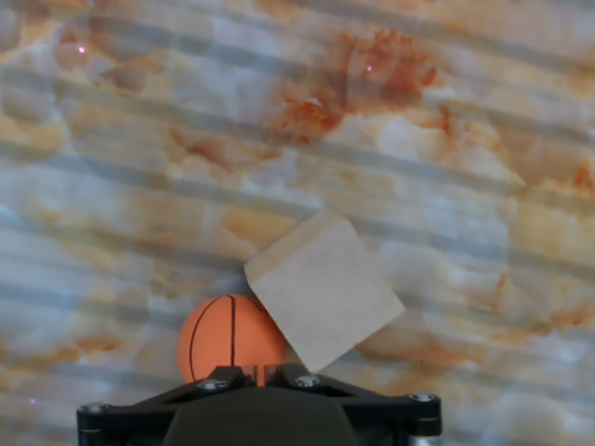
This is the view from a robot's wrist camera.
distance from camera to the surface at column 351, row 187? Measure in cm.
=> 34.0 cm
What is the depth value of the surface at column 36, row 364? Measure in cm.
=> 32.4 cm
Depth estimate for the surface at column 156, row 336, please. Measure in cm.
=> 33.3 cm
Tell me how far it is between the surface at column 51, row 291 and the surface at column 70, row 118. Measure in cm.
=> 10.2 cm
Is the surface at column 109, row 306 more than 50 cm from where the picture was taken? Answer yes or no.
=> no
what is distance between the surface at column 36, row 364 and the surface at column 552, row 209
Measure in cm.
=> 32.8 cm
